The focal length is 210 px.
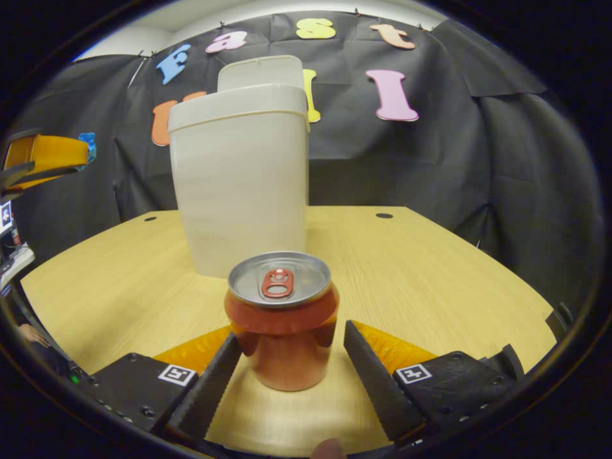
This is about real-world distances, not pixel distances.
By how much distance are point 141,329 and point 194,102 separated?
321mm

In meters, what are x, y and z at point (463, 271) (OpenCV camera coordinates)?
(0.268, 0.076, 0.264)

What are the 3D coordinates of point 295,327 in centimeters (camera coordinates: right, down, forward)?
(-0.4, 5.3, 8.7)

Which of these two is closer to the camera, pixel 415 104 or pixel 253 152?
pixel 253 152

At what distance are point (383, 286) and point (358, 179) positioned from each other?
54.8 cm

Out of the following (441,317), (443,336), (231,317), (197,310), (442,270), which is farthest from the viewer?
(442,270)

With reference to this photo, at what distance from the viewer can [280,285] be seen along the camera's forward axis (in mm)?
101

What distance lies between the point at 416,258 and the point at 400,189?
469 mm

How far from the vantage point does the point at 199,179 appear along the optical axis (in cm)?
22.9

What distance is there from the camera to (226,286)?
26.4 centimetres

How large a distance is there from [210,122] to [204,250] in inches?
7.81

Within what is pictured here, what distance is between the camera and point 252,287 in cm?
10.1

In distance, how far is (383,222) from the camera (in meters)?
0.532

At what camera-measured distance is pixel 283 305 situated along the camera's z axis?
87 millimetres

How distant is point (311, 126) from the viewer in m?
0.671

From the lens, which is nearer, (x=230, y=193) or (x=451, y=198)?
(x=230, y=193)

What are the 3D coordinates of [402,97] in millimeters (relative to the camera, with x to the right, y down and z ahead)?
(372, -568, 555)

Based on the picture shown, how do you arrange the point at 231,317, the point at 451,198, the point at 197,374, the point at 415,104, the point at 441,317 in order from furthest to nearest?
the point at 451,198 > the point at 415,104 > the point at 441,317 > the point at 231,317 > the point at 197,374

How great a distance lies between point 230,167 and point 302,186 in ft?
0.309

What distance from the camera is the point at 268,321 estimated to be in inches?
3.42

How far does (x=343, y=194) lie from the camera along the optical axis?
738 millimetres

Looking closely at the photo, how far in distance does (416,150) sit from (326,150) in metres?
0.341

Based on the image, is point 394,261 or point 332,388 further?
point 394,261
